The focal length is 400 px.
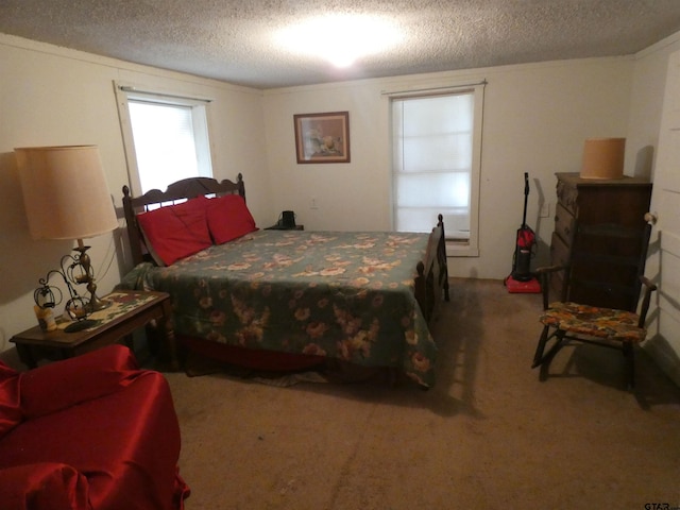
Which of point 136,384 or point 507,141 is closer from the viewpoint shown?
point 136,384

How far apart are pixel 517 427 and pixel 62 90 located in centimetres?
333

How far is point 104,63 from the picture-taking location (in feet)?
9.18

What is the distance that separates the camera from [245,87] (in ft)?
14.4

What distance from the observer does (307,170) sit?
4.74 meters

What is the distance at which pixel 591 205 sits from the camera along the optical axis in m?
2.87

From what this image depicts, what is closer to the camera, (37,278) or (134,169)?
(37,278)

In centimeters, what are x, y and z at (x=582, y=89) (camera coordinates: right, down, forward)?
(223, -152, 368)

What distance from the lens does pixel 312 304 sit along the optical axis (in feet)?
7.97

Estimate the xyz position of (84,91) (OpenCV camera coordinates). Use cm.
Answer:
(-171, -109, 267)

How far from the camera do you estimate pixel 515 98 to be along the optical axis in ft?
12.7

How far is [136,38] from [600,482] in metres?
3.36

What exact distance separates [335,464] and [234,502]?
47 centimetres

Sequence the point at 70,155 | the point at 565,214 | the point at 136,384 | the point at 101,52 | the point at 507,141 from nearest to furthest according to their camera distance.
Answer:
the point at 136,384, the point at 70,155, the point at 101,52, the point at 565,214, the point at 507,141

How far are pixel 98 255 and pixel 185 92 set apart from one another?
1652mm

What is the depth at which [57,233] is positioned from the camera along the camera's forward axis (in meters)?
2.07

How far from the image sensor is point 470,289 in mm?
4098

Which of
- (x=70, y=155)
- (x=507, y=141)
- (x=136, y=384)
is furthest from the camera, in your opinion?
(x=507, y=141)

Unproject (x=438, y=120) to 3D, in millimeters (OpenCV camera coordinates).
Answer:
(1049, -1434, 4266)

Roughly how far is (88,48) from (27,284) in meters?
1.55

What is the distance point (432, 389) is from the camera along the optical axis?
2424 millimetres

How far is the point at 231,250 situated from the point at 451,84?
2687 mm

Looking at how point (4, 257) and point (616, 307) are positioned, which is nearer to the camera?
point (4, 257)
